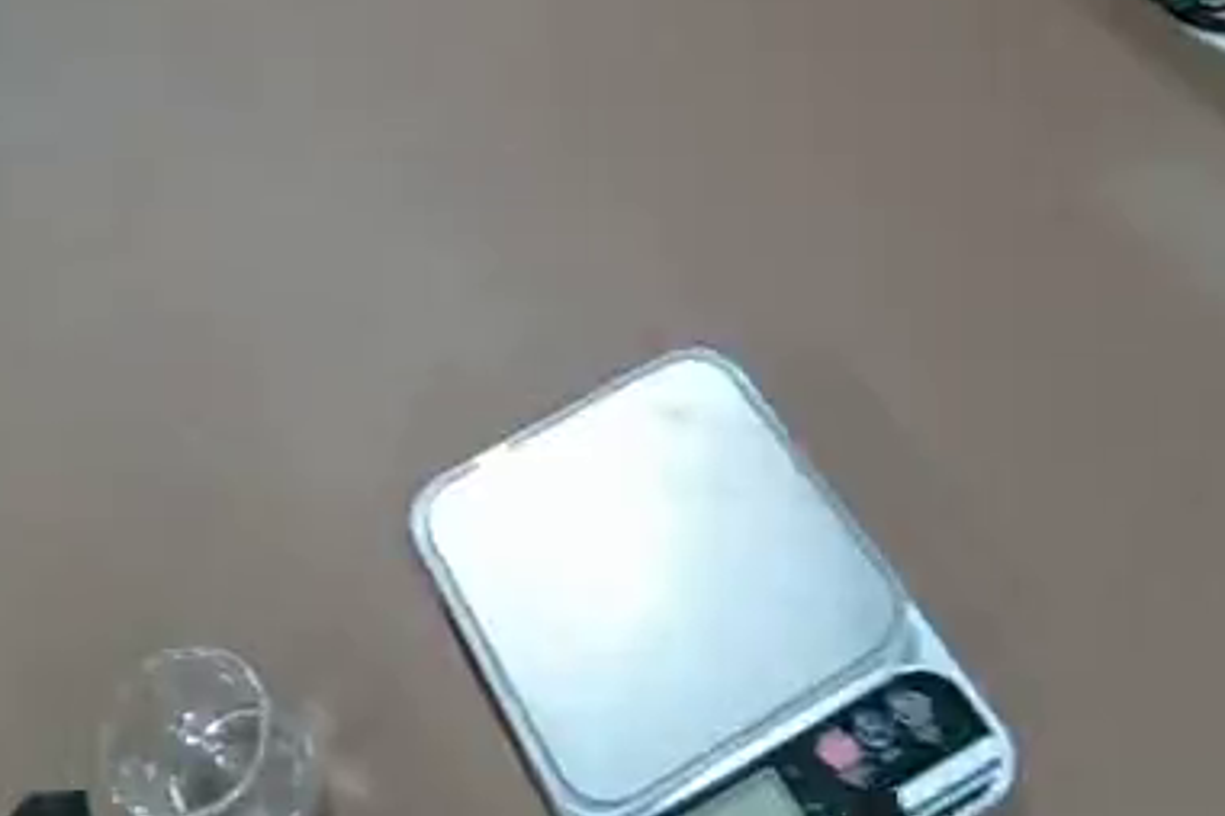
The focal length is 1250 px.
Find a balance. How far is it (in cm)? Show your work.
Location: (705, 656)
Endpoints: (525, 756), (877, 549)
Size in the image = sqrt((877 - 525)^2 + (756 - 549)^2) = 408 px
Physical size ≈ 14.5 cm
Distance from the camera = focal length * physical size / size in the image = 1250 * 14.5 / 408 = 44.4 cm
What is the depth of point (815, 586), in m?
0.44
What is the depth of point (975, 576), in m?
0.47
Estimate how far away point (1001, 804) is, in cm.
42.8
